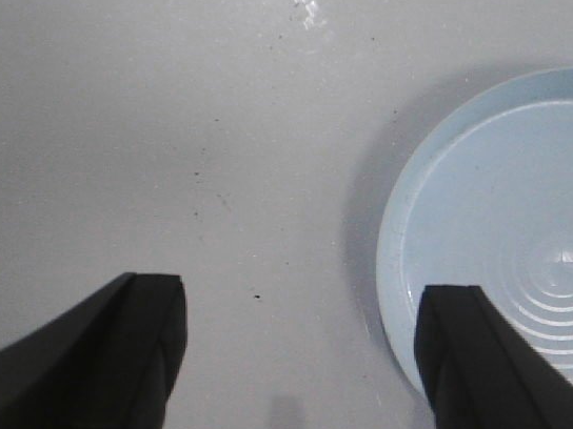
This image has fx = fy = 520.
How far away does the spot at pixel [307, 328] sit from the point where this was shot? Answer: 26.2 centimeters
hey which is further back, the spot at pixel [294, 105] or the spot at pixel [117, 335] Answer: The spot at pixel [294, 105]
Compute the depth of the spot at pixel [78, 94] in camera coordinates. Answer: 26.8 centimeters
